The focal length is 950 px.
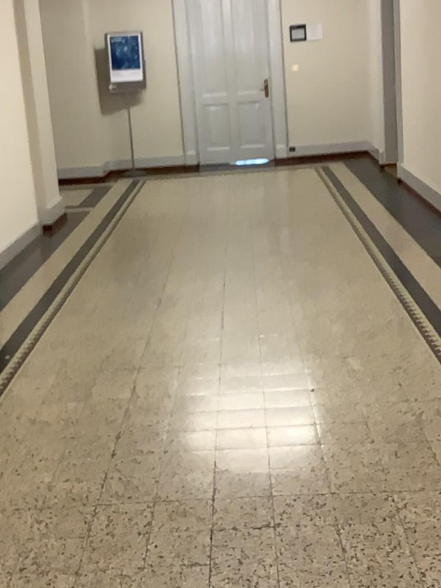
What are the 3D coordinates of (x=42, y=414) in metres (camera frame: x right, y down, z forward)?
(-0.77, 0.52, 4.18)

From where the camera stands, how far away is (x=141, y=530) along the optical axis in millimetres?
3150

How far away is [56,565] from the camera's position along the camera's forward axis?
9.73ft

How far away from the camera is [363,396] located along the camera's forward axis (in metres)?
4.16

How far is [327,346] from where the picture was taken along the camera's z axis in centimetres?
481

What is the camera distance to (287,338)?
4.98 m

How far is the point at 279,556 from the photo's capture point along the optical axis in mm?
2953

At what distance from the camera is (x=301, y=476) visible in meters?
3.46

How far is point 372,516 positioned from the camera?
315 centimetres

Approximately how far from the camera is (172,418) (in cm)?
404
